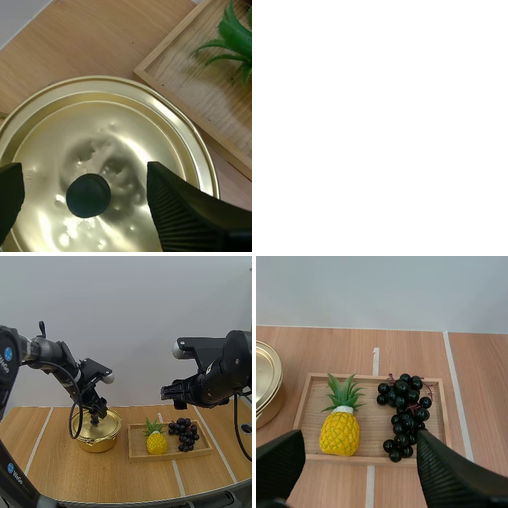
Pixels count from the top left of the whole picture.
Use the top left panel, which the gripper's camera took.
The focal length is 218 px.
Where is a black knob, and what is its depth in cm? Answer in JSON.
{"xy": [88, 195], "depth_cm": 12.6}
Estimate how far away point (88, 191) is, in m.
0.126
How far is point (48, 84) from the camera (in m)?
0.251
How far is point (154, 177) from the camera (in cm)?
10.4
